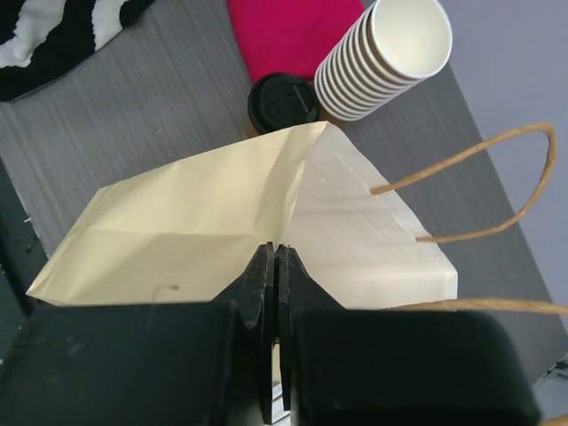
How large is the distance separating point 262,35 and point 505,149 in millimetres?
464

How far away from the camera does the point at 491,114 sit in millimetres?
609

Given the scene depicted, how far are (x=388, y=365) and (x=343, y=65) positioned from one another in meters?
0.377

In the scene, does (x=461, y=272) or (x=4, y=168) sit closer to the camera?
(x=4, y=168)

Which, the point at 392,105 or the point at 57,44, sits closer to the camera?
the point at 57,44

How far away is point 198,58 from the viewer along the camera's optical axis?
47.9 centimetres

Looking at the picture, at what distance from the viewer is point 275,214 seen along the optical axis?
0.161 meters

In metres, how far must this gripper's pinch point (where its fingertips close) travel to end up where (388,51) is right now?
0.247

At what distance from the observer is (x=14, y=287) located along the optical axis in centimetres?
38.1

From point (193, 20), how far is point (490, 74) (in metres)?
0.487

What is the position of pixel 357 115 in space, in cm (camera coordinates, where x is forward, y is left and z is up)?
(42.7, -8.8, 11.9)

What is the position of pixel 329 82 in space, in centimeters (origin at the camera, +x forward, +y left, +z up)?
(39.6, -5.1, 14.9)

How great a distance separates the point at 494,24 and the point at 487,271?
1.333ft

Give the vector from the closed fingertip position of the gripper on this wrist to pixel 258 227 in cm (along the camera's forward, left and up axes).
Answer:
(1.9, 1.0, 1.1)

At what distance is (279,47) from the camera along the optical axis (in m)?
0.494

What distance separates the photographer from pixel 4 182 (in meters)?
0.394

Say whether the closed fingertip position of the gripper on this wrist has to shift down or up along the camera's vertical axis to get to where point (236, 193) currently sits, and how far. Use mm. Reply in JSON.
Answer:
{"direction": "up", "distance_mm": 28}

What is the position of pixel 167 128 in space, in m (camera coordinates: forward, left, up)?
(0.454, 0.155, 0.111)

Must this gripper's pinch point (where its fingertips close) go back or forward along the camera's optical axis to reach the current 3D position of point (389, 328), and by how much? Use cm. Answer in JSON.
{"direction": "back", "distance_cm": 11.6}

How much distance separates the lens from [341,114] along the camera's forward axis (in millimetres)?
430

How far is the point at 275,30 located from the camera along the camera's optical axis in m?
0.498

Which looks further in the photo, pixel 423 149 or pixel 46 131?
pixel 423 149

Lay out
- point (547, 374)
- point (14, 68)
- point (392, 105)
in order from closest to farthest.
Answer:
point (14, 68) < point (392, 105) < point (547, 374)

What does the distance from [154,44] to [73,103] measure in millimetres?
131

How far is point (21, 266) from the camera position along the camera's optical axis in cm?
39.2

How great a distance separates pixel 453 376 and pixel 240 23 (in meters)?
0.545

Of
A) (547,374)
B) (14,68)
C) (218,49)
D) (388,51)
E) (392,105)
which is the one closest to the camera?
(388,51)
